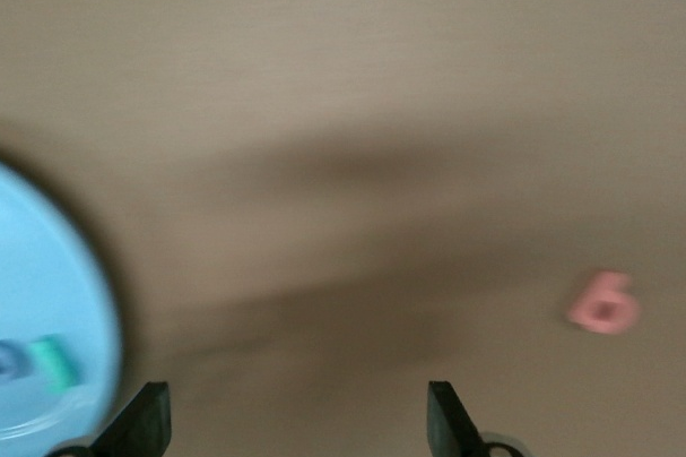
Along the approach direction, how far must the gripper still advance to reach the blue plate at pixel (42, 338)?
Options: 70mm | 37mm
70mm
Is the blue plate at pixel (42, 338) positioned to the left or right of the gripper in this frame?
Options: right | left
left
